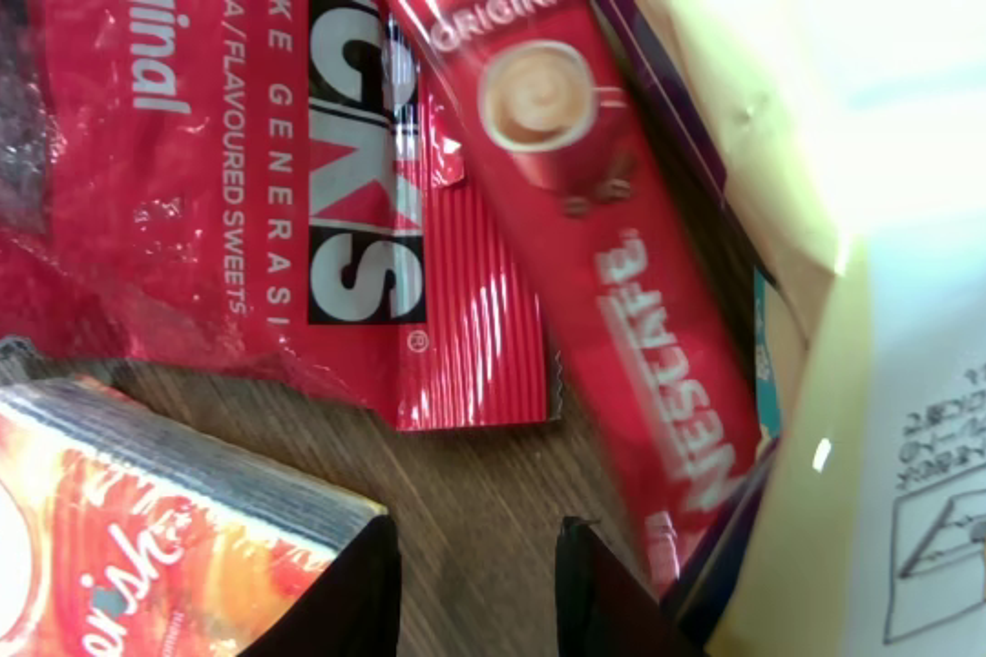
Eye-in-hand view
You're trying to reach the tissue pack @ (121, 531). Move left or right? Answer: Left.
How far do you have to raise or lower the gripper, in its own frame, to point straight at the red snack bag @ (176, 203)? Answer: 52 mm up.
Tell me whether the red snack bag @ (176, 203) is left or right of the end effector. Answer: Left.
